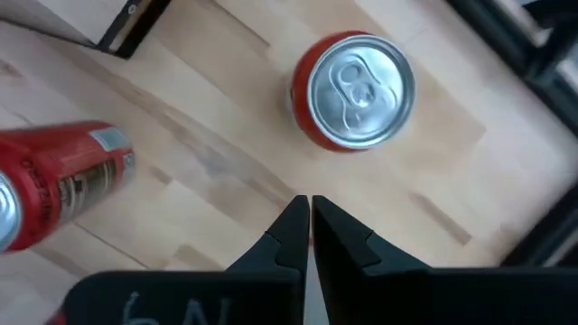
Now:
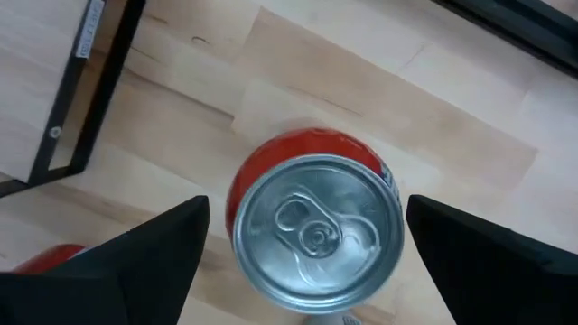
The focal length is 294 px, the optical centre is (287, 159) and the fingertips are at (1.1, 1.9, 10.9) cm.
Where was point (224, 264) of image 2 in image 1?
[228, 168]
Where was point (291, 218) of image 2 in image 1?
[348, 76]
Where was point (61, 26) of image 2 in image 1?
out of view
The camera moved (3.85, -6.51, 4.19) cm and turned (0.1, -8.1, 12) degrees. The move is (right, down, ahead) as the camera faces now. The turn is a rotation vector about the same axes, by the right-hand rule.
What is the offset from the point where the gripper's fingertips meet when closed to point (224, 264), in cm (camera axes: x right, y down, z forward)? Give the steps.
Match in image 1: (228, 168)
Lens distortion: small
Corrected for the turn = (228, 168) rotated by (-0.1, 8.1, -12) degrees = (273, 176)
Shift in y = 176 - 264 = -88 px
Pixels from centre = 176 - 159 = 17 px
Depth = (focal length · move down - pixels from centre · move ahead) / shift = (294 · (-6.51) - 17 · 4.19) / (-88) = (-1913.94 - 71.23) / (-88) = -1985.17 / (-88) = 22.6 cm
Right of the camera = (x - centre x) · depth / focal length = (224 - 287) · 22.6 / 294 = -4.8 cm
Down from the camera = (y - centre y) · depth / focal length = (264 - 159) · 22.6 / 294 = 8.1 cm
From the fingertips = (right, down, depth) - fingertips = (-4.8, 8.1, 22.6) - (1.1, 1.9, 10.9) = (-5.9, 6.2, 11.7) cm
Would the fingertips close on that exact spot? no
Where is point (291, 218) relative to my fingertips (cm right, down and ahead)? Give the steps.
Match in image 1: (348, 76)
Lens distortion: small
Corrected for the turn = (348, 76) rotated by (-0.1, 8.1, -12) degrees = (373, 58)
Shift in y = 58 - 218 = -160 px
Pixels from centre = 58 - 159 = -101 px
Depth = (focal length · move down - pixels from centre · move ahead) / shift = (294 · (-6.51) - (-101) · 4.19) / (-160) = (-1913.94 - (-423.19)) / (-160) = -1490.75 / (-160) = 9.3 cm
Right of the camera = (x - centre x) · depth / focal length = (291 - 287) · 9.3 / 294 = 0.1 cm
Down from the camera = (y - centre y) · depth / focal length = (218 - 159) · 9.3 / 294 = 1.9 cm
From the fingertips = (right, down, depth) - fingertips = (0.1, 1.9, 9.3) - (1.1, 1.9, 10.9) = (-1.0, 0.0, -1.6) cm
Would the fingertips close on that exact spot? yes
